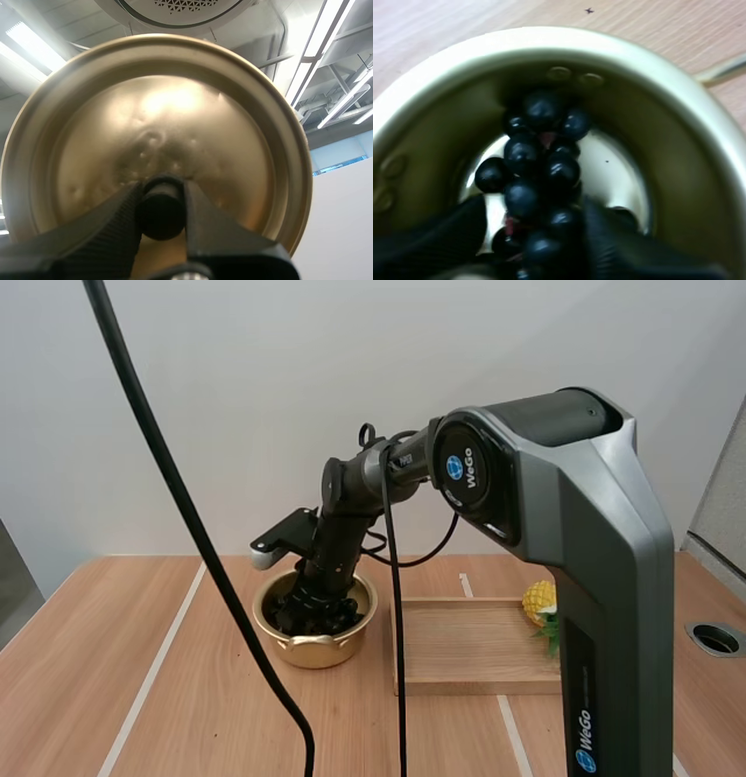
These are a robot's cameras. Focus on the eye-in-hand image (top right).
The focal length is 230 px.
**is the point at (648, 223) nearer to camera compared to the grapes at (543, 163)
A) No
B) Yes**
A) No

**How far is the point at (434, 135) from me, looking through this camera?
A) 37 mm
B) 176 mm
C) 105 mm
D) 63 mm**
C) 105 mm

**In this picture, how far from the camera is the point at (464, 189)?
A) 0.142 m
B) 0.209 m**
A) 0.142 m

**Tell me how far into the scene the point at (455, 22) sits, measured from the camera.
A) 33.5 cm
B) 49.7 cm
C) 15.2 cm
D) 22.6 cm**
C) 15.2 cm

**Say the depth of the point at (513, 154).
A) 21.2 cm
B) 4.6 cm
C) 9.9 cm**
C) 9.9 cm

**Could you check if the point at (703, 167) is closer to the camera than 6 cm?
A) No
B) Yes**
A) No

